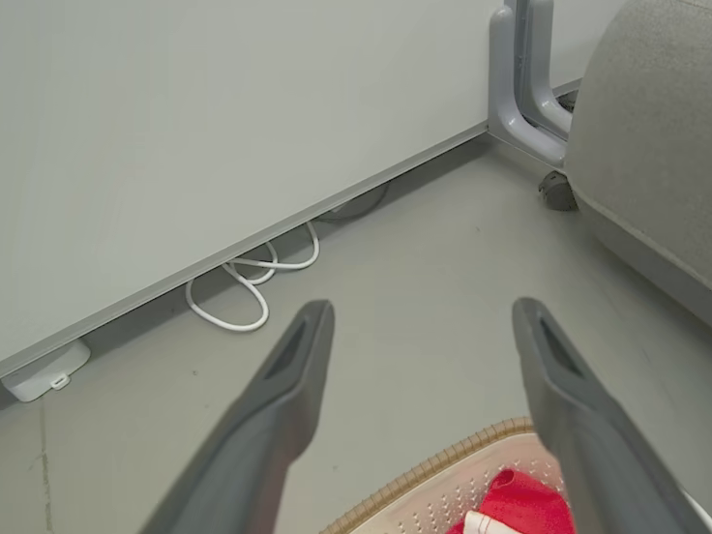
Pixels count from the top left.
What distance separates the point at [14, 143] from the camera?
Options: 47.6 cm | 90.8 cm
47.6 cm
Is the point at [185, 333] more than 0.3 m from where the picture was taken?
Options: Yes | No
Yes
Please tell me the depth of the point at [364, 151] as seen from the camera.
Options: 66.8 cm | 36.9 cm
66.8 cm
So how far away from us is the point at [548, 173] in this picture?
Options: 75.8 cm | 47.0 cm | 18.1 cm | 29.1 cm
75.8 cm
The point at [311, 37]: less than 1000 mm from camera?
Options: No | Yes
Yes
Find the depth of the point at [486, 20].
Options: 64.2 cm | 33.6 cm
64.2 cm
